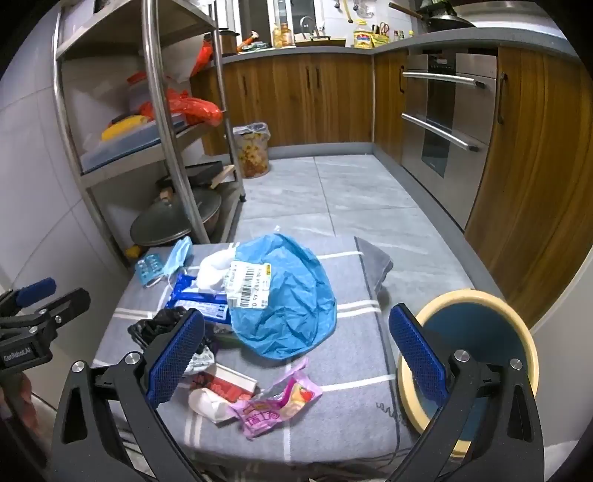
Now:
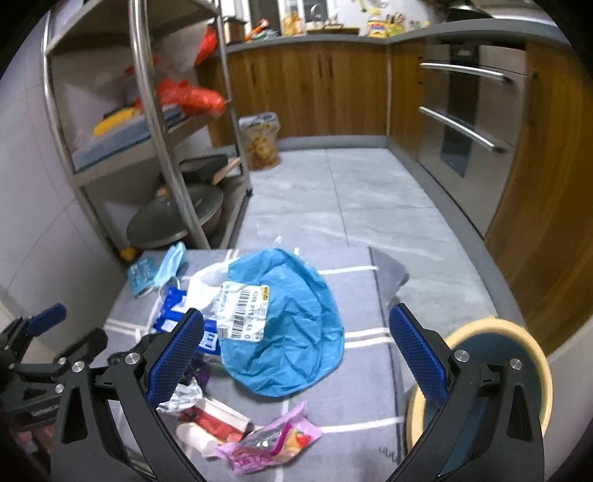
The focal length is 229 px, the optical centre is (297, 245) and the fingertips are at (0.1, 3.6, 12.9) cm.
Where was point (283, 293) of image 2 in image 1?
[283, 269]
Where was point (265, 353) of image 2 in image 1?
[269, 320]
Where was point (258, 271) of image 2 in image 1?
[261, 252]
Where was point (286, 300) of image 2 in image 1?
[285, 274]
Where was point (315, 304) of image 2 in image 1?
[310, 278]
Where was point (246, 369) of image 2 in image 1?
[253, 333]
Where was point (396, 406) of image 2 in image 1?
[387, 365]
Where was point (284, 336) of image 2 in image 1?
[285, 307]
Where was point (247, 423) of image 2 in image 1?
[254, 385]
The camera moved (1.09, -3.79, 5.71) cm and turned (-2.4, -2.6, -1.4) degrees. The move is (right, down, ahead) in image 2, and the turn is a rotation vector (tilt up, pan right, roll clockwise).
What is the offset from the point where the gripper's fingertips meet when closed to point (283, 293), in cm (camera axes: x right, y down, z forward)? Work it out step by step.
Match in image 1: (283, 269)
Lens distortion: small
With the camera's turn undone = (283, 269) rotated by (2.4, 2.6, 1.4) degrees = (293, 259)
Parallax in y = 259 − 293 = -34 px
Pixels from centre = 259 − 245 = 14 px
Depth = (focal length × move down − pixels from centre × move ahead) / parallax = (229 × (-3.79) − 14 × 5.71) / (-34) = (-867.91 − 79.94) / (-34) = -947.85 / (-34) = 27.9 cm
Right of the camera ≈ -1.7 cm
Down from the camera ≈ 6.0 cm
Offset = (right, down, depth) − fingertips = (-1.7, 6.0, 27.9) − (0.1, 3.6, 12.9) = (-1.8, 2.4, 15.0) cm
If I closed now, would that point be between the fingertips? no
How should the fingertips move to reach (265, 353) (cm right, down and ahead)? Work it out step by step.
Match in image 1: (269, 320)
Lens distortion: too large to triangulate
Depth ≈ 24.4 cm
Right of the camera ≈ -3.7 cm
Down from the camera ≈ 12.6 cm
Offset = (right, down, depth) − fingertips = (-3.7, 12.6, 24.4) − (0.1, 3.6, 12.9) = (-3.8, 9.0, 11.5) cm
If I closed now, would that point be between the fingertips? no
